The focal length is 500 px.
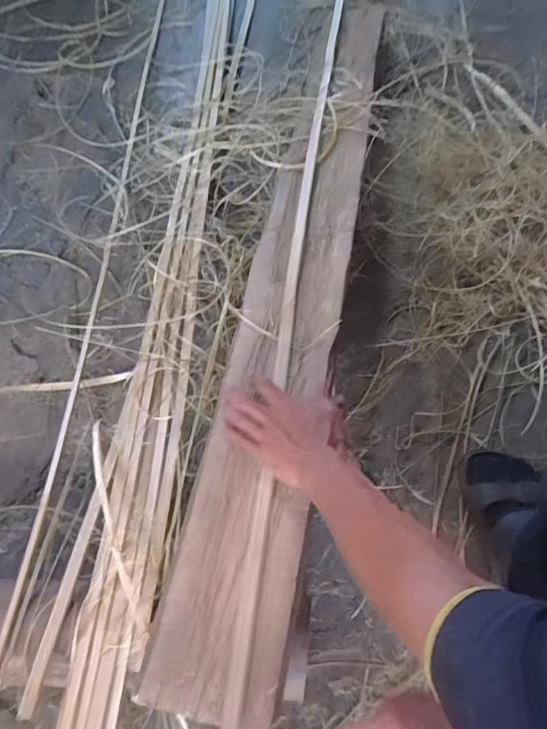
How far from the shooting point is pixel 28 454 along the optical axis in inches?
25.09

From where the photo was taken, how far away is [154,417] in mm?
569

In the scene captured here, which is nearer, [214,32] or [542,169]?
[542,169]

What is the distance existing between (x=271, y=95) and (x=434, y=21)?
0.382 metres

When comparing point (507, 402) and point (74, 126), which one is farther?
point (74, 126)

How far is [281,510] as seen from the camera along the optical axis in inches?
18.59

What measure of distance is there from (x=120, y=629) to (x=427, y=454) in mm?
403

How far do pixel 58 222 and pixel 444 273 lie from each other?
59.4 centimetres

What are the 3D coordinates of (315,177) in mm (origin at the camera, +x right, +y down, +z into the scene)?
(57, -254, 703)

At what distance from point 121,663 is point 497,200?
2.513 feet

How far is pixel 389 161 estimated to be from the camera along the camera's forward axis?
74.8 cm

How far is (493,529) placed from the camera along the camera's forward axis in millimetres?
515

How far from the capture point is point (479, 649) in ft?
0.683

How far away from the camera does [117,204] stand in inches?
30.86

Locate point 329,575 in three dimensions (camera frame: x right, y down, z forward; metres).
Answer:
(0.066, 0.246, 0.568)

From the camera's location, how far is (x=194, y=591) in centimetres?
43.5

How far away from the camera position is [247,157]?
76.2 cm

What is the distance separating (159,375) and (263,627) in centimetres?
30.9

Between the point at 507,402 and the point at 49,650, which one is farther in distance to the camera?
the point at 507,402

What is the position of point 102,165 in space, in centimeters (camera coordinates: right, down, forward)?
(-27.7, -32.0, 83.5)

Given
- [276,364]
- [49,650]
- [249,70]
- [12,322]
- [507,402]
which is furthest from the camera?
[249,70]

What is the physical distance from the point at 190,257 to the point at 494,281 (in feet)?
1.415

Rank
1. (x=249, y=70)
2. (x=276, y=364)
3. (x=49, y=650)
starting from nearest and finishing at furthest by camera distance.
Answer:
(x=49, y=650)
(x=276, y=364)
(x=249, y=70)
